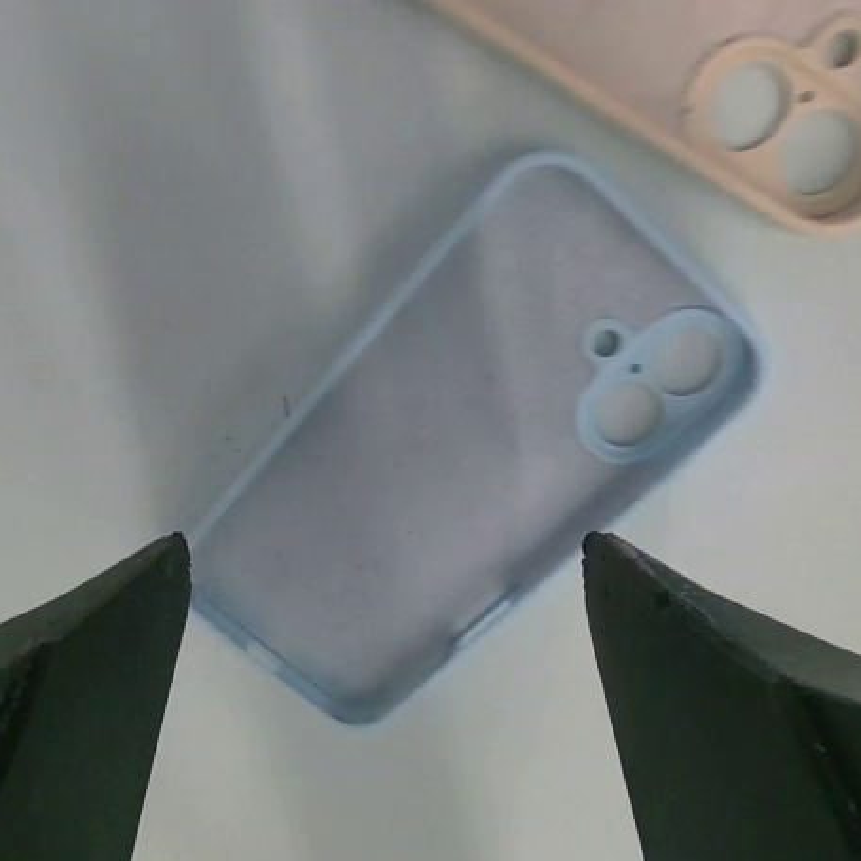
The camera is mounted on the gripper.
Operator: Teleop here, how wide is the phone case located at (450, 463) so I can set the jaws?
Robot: 8 cm
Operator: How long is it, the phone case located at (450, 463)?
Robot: 16 cm
